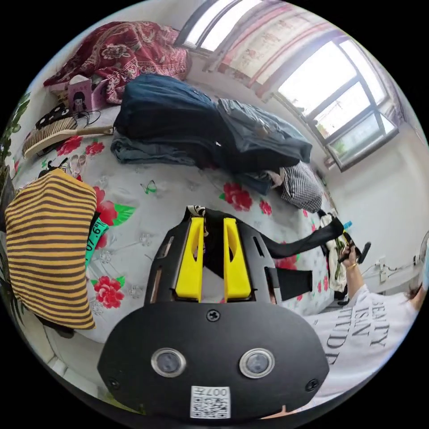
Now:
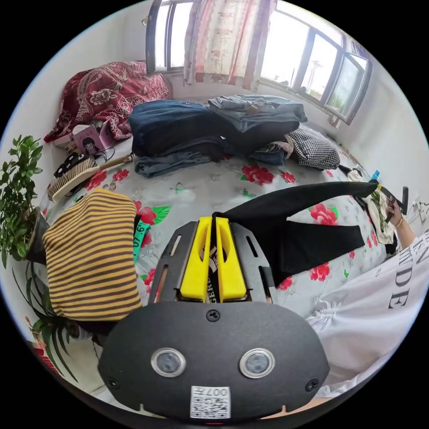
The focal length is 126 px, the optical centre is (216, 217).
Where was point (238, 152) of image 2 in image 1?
[227, 167]
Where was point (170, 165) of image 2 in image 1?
[150, 156]
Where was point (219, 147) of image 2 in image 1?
[209, 153]
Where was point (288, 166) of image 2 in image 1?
[270, 197]
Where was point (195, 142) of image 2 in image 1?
[185, 140]
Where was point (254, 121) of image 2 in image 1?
[258, 144]
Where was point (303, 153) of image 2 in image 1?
[289, 190]
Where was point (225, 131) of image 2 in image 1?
[223, 140]
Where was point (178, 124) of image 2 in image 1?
[175, 113]
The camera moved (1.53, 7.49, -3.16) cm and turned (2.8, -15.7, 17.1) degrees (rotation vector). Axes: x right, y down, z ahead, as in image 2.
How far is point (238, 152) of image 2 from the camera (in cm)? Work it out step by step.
In image 1: (227, 167)
Lens distortion: too large to triangulate
Estimated depth ~ 45.6 cm
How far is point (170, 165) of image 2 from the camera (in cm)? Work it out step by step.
In image 1: (150, 156)
Lens distortion: too large to triangulate
Estimated depth ~ 42.6 cm
